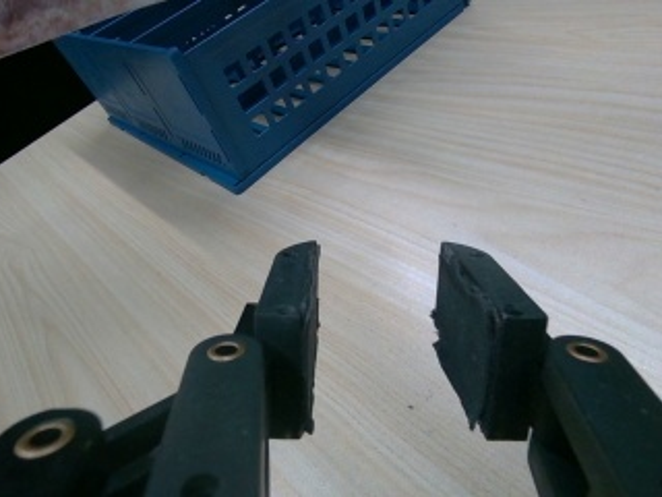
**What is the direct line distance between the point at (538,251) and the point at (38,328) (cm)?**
Somewhere around 27.7 cm.

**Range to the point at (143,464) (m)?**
0.063 m or so.

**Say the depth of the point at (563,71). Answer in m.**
The camera is 0.275 m from the point at (563,71).

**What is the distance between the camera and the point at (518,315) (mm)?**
Roughly 70 mm.

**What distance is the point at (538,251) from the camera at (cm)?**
Estimated at 19.3 cm.

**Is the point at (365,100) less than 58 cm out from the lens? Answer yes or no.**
yes

